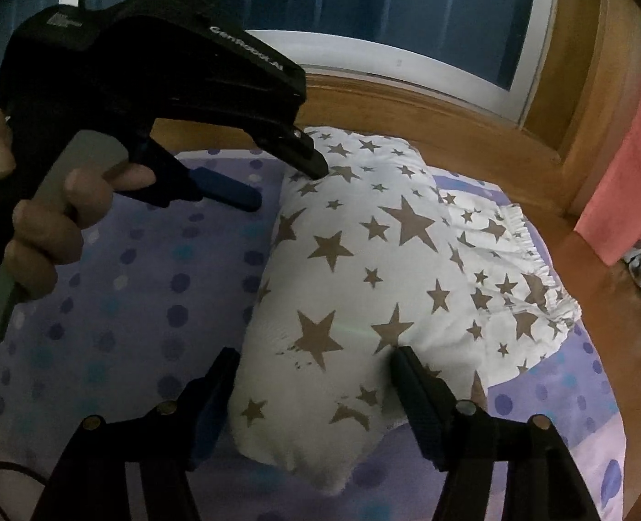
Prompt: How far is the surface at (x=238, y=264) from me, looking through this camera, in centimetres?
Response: 17.9

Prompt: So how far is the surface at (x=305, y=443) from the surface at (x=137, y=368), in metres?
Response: 0.099

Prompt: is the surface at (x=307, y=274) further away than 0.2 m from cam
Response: no

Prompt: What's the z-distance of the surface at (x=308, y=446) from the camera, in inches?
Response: 3.2

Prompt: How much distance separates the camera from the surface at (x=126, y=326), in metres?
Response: 0.135

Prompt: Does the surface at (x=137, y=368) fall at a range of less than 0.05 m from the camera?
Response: no

